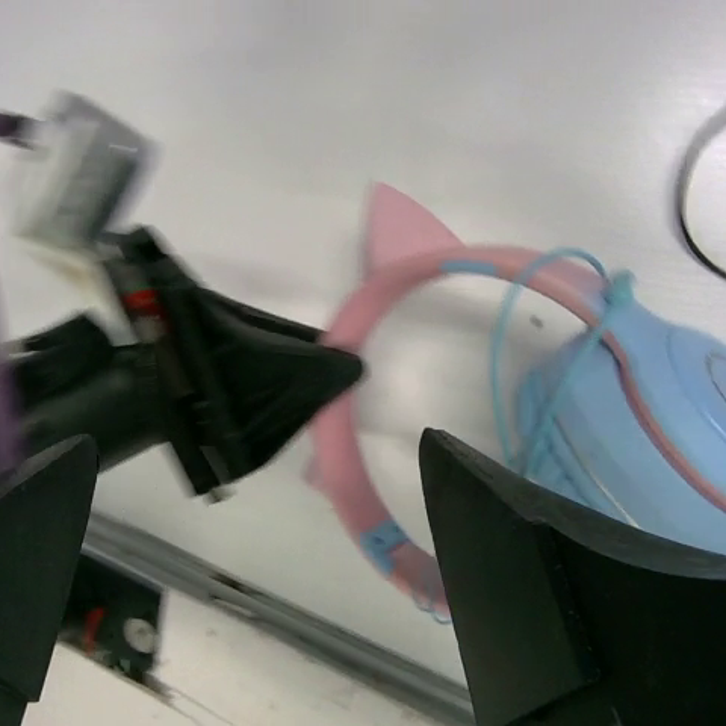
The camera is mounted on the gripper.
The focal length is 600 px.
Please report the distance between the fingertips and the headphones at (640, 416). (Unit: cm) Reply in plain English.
Looks like 11 cm.

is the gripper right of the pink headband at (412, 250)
no

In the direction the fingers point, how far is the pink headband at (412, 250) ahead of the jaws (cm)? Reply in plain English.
Still 11 cm.

